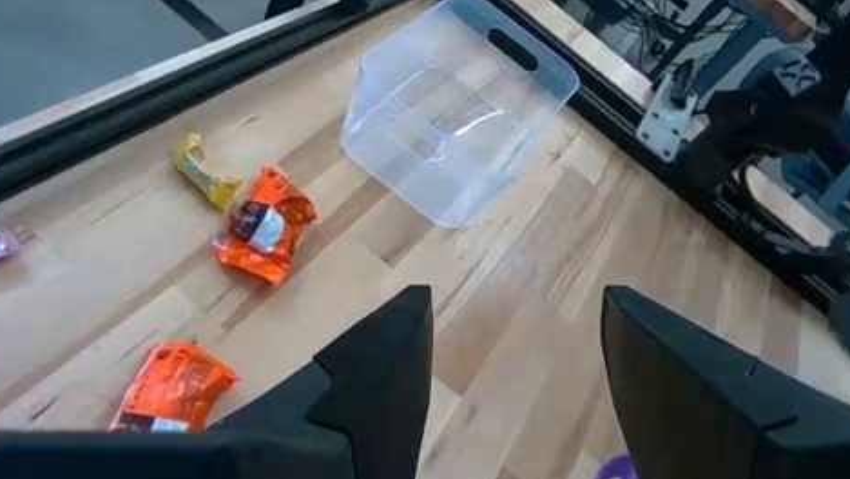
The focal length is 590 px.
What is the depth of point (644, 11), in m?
2.61
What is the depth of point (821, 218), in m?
0.76
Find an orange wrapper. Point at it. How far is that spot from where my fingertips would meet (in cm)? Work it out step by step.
Where the fingertips would meet: at (525, 316), depth: about 11.0 cm
Orange wrapper: at (272, 218), depth: about 36.3 cm
Ahead = object depth - fingertip depth = 36.3 - 11.0 = 25.3 cm
Right of the fingertips: about -13.3 cm
Down from the fingertips: about -1.6 cm
Straight-line distance = sqrt(ahead^2 + right^2 + down^2) = sqrt(25.3^2 + (-13.3)^2 + (-1.6)^2) = 28.6 cm
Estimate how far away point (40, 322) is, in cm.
29.5
